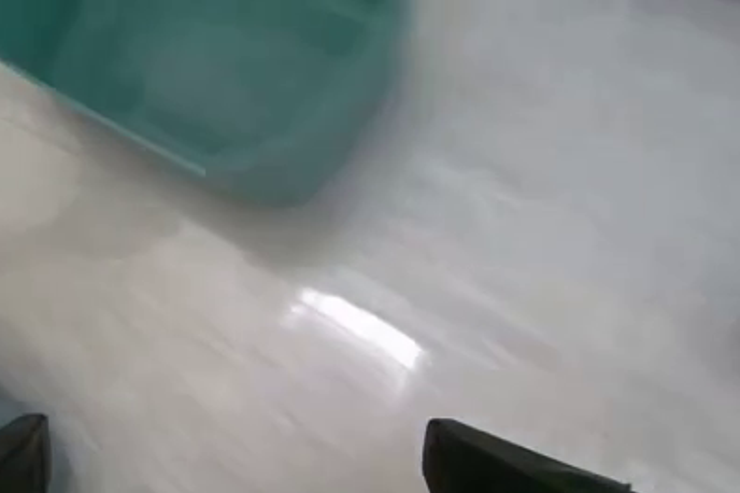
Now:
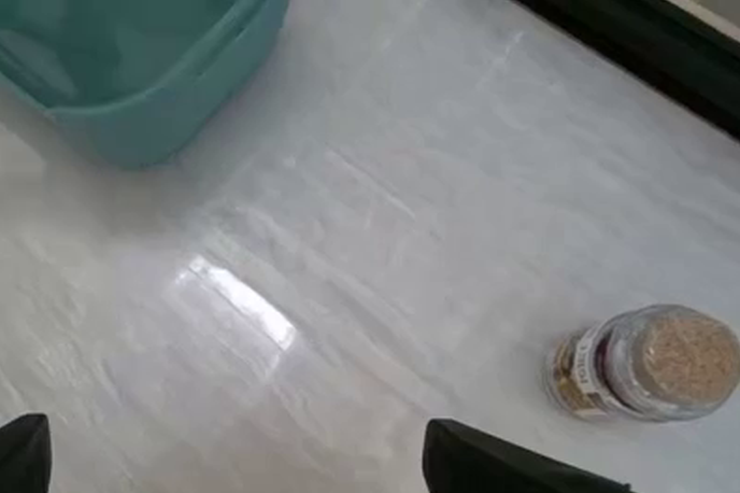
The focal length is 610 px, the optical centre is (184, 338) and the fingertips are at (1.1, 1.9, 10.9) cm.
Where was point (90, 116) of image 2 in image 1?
[236, 164]
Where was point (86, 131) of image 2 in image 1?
[234, 178]
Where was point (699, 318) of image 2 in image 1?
out of view
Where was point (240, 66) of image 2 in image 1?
[367, 94]
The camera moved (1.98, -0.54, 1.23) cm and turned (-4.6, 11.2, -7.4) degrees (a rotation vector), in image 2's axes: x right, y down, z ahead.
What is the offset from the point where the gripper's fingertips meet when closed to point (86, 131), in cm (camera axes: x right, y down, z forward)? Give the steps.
Match in image 1: (234, 178)
Lens distortion: small
With the camera's turn undone = (234, 178) rotated by (4.6, -11.2, 7.4) degrees = (138, 125)
Parallax in x = 138 − 86 = 52 px
Pixels from centre = 138 − 184 = -46 px
Depth = (focal length × move right − pixels from centre × move ahead) ÷ parallax = (610 × 1.98 − (-46) × 1.23) ÷ 52 = (1207.8 − (-56.58)) ÷ 52 = 1264.38 ÷ 52 = 24.3 cm
Right of the camera = (x − centre x) × depth ÷ focal length = (86 − 184) × 24.3 ÷ 610 = -3.9 cm
Down from the camera = (y − centre y) × depth ÷ focal length = (131 − 338) × 24.3 ÷ 610 = -8.2 cm
From the fingertips = (right, down, depth) − fingertips = (-3.9, -8.2, 24.3) − (1.1, 1.9, 10.9) = (-5.0, -10.1, 13.4) cm
Between the fingers? no
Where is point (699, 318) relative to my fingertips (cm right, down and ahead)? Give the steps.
Match in image 1: out of view, so can't triangulate
Depth by eye ≈ 20.0 cm
Right of the camera ≈ 17.2 cm
Down from the camera ≈ -0.7 cm
From the fingertips = (right, down, depth) − fingertips = (17.2, -0.7, 20.0) − (1.1, 1.9, 10.9) = (16.1, -2.6, 9.1) cm
Between the fingers? no
